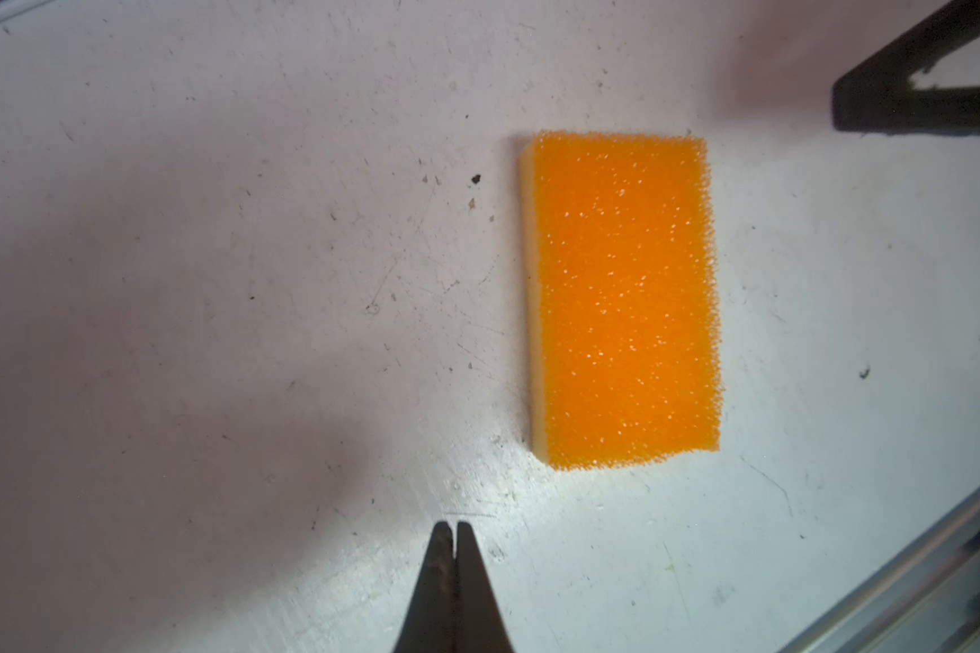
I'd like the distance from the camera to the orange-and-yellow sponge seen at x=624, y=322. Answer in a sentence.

Judging by eye, the orange-and-yellow sponge seen at x=624, y=322 is 15.0 centimeters from the camera.

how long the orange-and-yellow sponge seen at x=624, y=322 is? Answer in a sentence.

The longest side of the orange-and-yellow sponge seen at x=624, y=322 is approximately 12.4 centimeters.

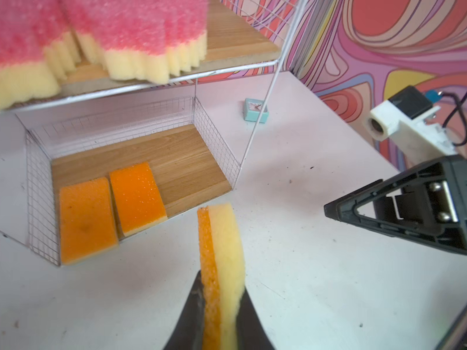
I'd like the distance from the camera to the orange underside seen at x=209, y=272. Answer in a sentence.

Judging by eye, the orange underside seen at x=209, y=272 is 8.5 centimeters from the camera.

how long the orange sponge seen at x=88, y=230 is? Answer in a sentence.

The longest side of the orange sponge seen at x=88, y=230 is approximately 11.7 centimeters.

